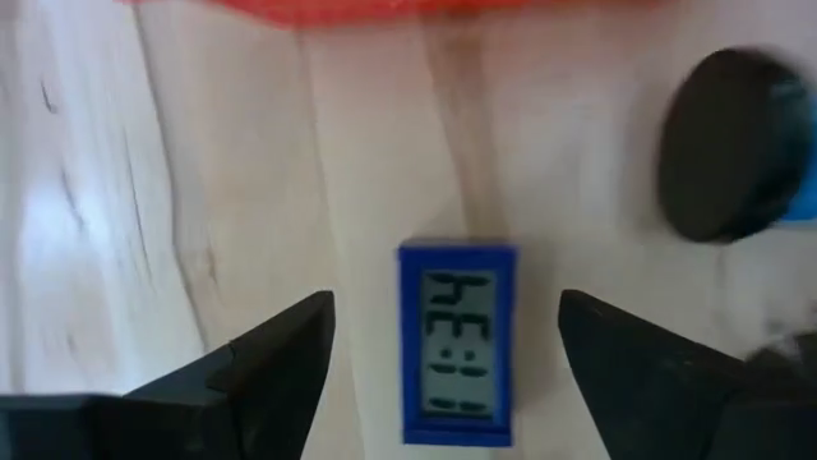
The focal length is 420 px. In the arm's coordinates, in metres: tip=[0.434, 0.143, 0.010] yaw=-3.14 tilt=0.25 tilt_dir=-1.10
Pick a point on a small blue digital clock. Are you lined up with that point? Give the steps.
Small blue digital clock: at (458, 344)
Where the gripper would land: (451, 293)
Gap right in the picture ≈ 0.002 m
Gap up in the picture ≈ -0.016 m
Picture right, in the arm's axes = (cos(yaw), sin(yaw)) = (cos(-3.14), sin(-3.14)) = (-1.000, -0.002)
Picture up, in the arm's axes = (-sin(yaw), cos(yaw)) = (0.002, -1.000)
Move = gap right × picture right + gap up × picture up = 0.002 × (-1.000, -0.002) + (-0.016) × (0.002, -1.000) = (-0.002, 0.016) m
Goal = tip + move = (0.434, 0.143) + (-0.002, 0.016) = (0.432, 0.159) m
Distance to move = √((-0.002)² + 0.016²) = 0.016 m
Lined up (within 0.02 m)? 0.016 < 0.02, so yes
